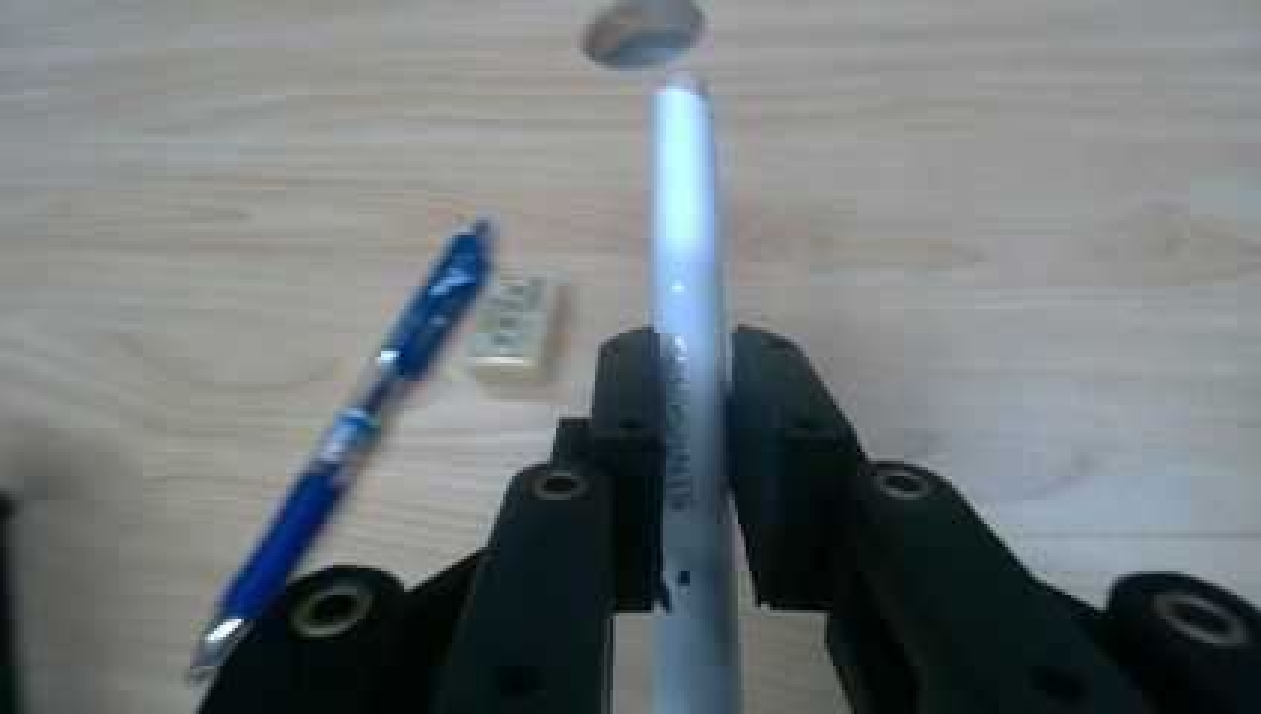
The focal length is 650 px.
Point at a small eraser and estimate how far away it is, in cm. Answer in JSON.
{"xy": [510, 343], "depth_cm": 18.1}
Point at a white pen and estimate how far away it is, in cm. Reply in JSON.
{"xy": [697, 653], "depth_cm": 8.5}
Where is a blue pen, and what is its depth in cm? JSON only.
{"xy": [405, 355], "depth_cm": 19.2}
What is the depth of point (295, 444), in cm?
19.4
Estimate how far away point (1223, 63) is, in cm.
19.6
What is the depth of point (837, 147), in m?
0.210
